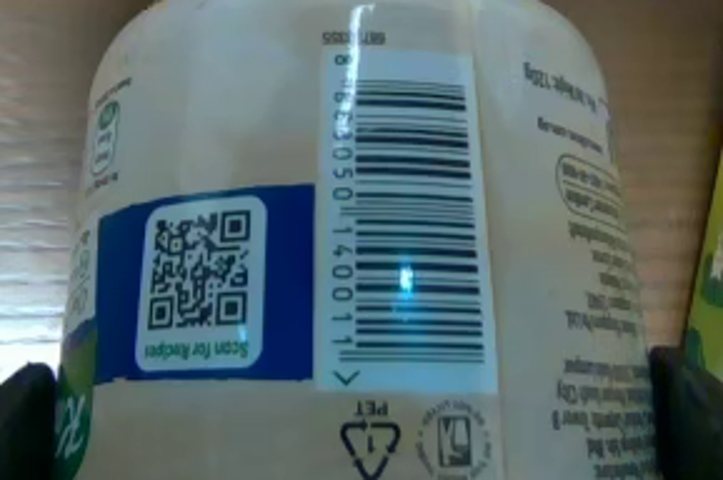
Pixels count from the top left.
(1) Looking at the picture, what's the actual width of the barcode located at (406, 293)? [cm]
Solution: Probably around 1.4 cm.
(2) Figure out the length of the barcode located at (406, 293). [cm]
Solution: About 2.9 cm.
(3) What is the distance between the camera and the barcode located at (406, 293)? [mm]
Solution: 68 mm or so.
